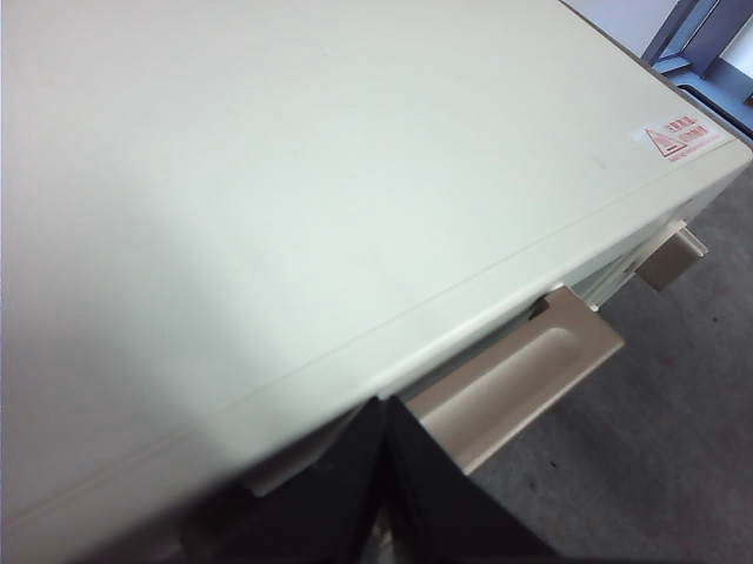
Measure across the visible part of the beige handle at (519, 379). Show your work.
Actual size: about 2.1 cm
Endpoints: (492, 346), (544, 408)
Size in the image = sqrt((544 - 492)^2 + (408 - 346)^2) = 81 px
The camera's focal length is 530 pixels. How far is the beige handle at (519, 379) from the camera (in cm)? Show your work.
Distance from the camera = focal length * actual size / size in the image = 530 * 2.1 / 81 = 13.7 cm
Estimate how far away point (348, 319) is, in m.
0.13
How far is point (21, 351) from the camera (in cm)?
10.6
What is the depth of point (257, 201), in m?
0.14
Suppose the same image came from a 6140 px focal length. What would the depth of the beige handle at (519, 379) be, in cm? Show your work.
Distance from the camera = focal length * actual size / size in the image = 6140 * 2.1 / 81 = 159.2 cm
